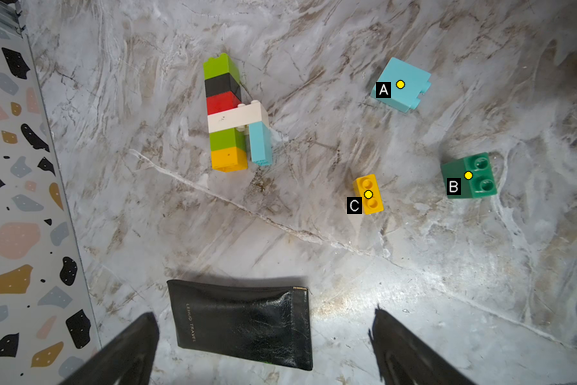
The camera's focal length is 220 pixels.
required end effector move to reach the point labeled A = 13 cm right / 9 cm up / 17 cm forward
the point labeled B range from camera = 18 cm
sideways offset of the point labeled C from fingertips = 9 cm right
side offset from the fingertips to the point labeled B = 17 cm right
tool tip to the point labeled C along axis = 11 cm
